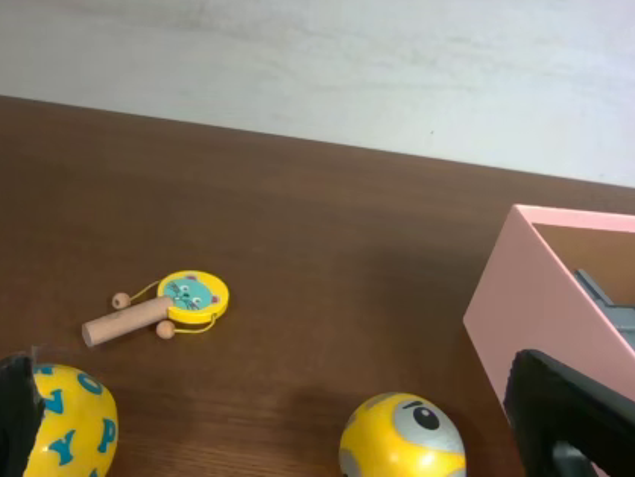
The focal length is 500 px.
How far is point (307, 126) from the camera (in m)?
0.617
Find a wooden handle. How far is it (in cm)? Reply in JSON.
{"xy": [122, 322], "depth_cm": 30.7}
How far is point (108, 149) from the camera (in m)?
0.538
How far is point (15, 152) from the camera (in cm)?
50.6
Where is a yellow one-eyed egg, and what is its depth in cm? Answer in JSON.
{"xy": [400, 439], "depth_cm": 21.6}
